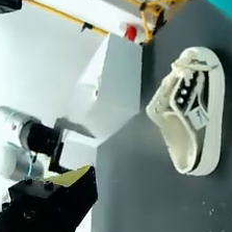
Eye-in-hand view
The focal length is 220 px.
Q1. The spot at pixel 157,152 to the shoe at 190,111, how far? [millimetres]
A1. 205 millimetres.

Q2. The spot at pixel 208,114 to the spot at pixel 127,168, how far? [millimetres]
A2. 360 millimetres.

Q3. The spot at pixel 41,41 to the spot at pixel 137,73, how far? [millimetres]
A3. 1631 millimetres.

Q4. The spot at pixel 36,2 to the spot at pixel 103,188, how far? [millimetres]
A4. 1449 millimetres.

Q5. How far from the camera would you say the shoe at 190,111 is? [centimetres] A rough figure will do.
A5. 34 centimetres.

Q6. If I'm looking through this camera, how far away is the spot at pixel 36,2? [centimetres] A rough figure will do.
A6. 149 centimetres.

